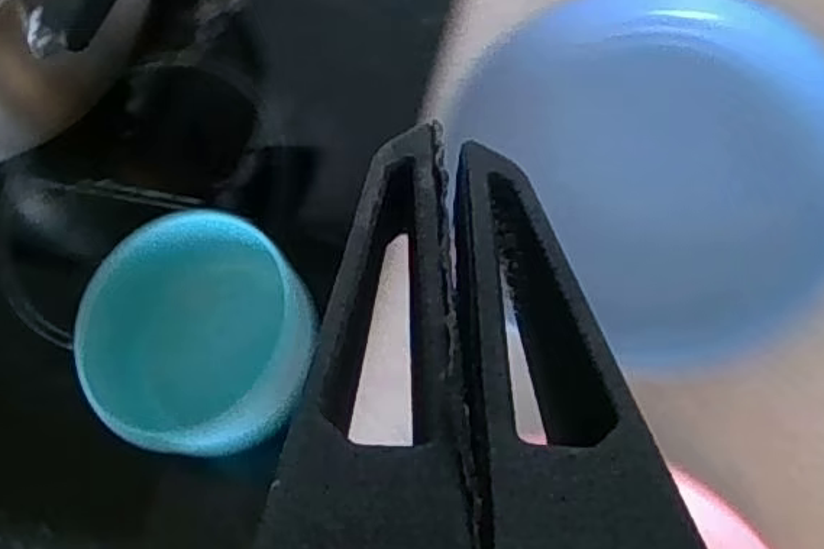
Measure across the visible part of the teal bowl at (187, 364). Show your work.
True size: about 11.5 cm
Edges: (167, 454), (223, 212)
Size in the image = sqrt((223 - 167)^2 + (454 - 212)^2) = 248 px
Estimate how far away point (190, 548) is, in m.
0.456
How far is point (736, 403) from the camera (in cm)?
41.0
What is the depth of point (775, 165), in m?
0.440
